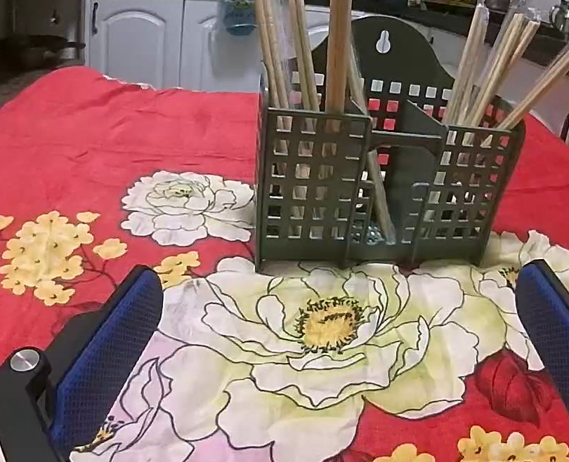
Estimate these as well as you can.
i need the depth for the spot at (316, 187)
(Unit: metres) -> 0.264 m
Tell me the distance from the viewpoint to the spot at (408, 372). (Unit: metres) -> 0.209 m
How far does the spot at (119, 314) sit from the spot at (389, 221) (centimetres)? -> 23.0 cm
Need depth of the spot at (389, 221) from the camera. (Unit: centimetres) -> 29.5 cm
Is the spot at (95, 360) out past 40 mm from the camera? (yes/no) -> Yes
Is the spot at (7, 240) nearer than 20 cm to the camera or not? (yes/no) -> No
